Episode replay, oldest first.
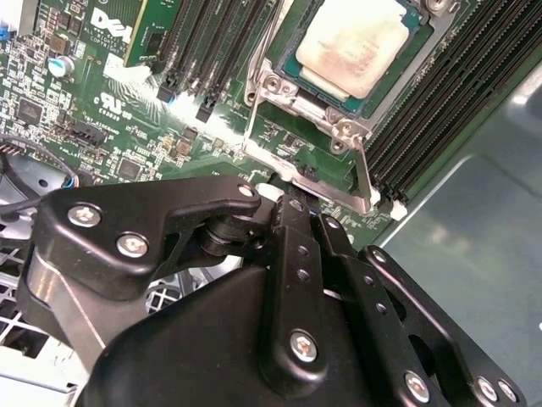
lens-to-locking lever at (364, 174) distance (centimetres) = 19
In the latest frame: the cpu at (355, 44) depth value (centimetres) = 16
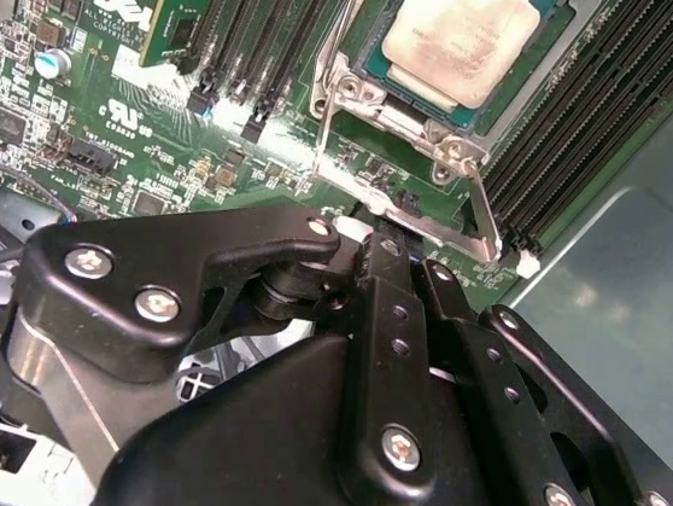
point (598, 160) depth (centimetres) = 19
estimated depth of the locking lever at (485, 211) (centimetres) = 18
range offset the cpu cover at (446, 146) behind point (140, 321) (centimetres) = 11
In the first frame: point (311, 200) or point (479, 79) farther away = point (479, 79)
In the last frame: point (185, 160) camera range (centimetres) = 19
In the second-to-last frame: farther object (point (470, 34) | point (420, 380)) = point (470, 34)
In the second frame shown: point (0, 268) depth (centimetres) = 24
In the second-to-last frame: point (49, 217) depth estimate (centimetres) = 7
